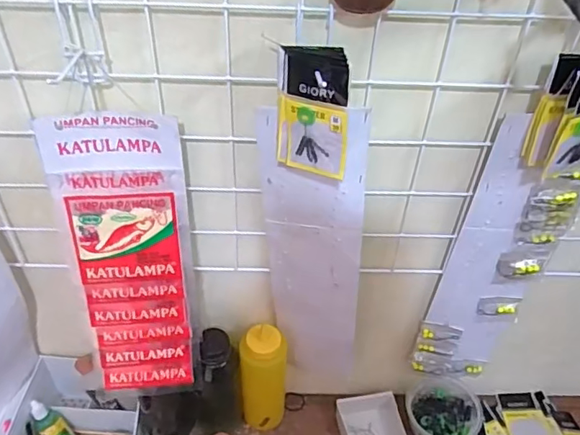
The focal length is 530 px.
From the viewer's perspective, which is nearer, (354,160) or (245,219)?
(354,160)

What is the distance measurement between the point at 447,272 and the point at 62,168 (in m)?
0.410

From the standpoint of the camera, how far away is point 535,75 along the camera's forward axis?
44.9 cm

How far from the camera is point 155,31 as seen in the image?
420 mm

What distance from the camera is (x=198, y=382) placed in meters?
0.659

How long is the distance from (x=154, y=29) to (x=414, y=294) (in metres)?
0.422

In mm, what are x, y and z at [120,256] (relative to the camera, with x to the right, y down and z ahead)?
(-165, 38, 518)

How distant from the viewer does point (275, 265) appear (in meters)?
0.589

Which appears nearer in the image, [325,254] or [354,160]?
[354,160]

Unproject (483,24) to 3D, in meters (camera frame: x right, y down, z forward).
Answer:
(0.154, -0.153, 0.421)

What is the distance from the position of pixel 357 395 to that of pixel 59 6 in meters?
0.602

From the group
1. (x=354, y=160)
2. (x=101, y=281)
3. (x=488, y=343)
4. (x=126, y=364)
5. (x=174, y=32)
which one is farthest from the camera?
(x=488, y=343)

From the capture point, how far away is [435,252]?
0.591 meters

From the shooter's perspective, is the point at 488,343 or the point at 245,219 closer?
the point at 245,219

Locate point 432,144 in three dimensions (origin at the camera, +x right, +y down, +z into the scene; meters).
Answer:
(0.131, -0.067, 0.486)

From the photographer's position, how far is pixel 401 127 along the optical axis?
480 mm

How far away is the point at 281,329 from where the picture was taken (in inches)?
26.32

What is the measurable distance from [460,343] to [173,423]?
39.1 cm

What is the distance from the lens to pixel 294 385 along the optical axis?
0.754 m

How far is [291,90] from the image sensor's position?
39.9cm

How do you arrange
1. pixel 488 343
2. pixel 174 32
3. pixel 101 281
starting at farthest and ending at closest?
pixel 488 343 > pixel 101 281 > pixel 174 32

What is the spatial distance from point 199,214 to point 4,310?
24.1 centimetres

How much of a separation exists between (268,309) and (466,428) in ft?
1.054
